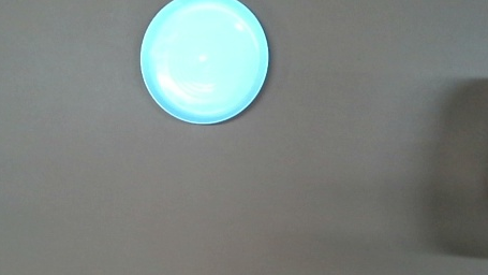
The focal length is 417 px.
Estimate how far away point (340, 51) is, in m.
0.593
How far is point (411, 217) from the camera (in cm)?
61.2
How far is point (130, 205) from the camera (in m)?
0.651
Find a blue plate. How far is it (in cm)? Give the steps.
Position in the image: (203, 56)
Edges: (139, 58), (269, 58)
Apparent size = 269 - 139 = 130 px
Actual size ~ 18.8 cm
Depth = focal length * actual size / apparent size = 417 * 18.8 / 130 = 60.3 cm
